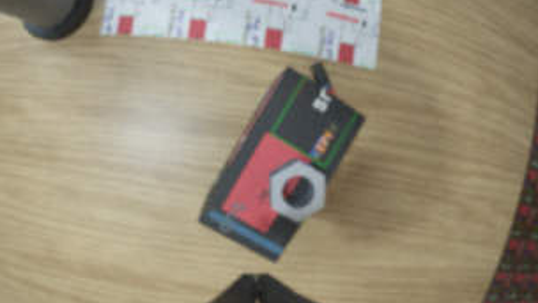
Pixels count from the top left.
* **the box at (269, 146) separation from fingertips:** 113 mm
* **Tool tip up/down in camera frame to the nut at (307, 201):** up
* **move to the battery at (321, 77) in tool frame:** right 74 mm, up 125 mm and forward 170 mm
* **finger alignment to the point at (84, 94):** left 175 mm and up 114 mm
